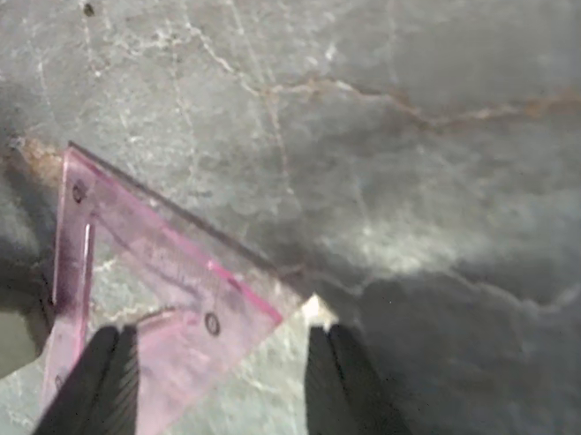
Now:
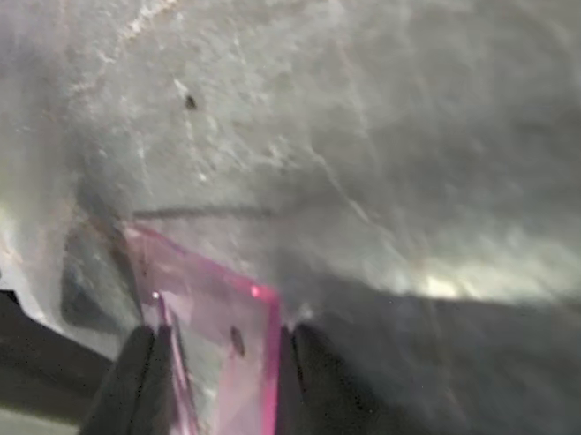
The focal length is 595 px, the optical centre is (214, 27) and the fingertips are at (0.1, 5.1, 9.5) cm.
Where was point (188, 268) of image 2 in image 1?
[82, 160]
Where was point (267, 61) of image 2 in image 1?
out of view
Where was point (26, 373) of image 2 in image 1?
out of view
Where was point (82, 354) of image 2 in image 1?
out of view
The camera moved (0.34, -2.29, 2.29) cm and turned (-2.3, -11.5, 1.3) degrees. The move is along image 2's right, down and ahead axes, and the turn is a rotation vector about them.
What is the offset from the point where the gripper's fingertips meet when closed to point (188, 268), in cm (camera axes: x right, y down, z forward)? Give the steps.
Match in image 1: (82, 160)
Lens distortion: small
Without the rotation = (82, 160) rotated by (2.3, 11.5, -1.3) degrees = (207, 134)
Disparity in y = 134 - 268 = -134 px
Pixels from centre = 134 - 27 = 107 px
Depth = (focal length · move down - pixels from centre · move ahead) / disparity = (595 · (-2.29) - 107 · 2.29) / (-134) = (-1362.55 - 245.03) / (-134) = -1607.58 / (-134) = 12.0 cm
Right of the camera ≈ -0.5 cm
Down from the camera ≈ 4.5 cm
Offset = (right, down, depth) - fingertips = (-0.5, 4.5, 12.0) - (0.1, 5.1, 9.5) = (-0.6, -0.6, 2.5) cm
Between the fingers? no
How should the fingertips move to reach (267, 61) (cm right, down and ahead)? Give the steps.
Match in image 1: out of view, so can't triangulate
Estimated depth ≈ 9.7 cm
Right of the camera = (x - centre x) · depth / focal length = (267 - 214) · 9.7 / 595 = 0.9 cm
Down from the camera = (y - centre y) · depth / focal length = (61 - 27) · 9.7 / 595 = 0.6 cm
Offset = (right, down, depth) - fingertips = (0.9, 0.6, 9.7) - (0.1, 5.1, 9.5) = (0.8, -4.5, 0.2) cm
Between the fingers? no
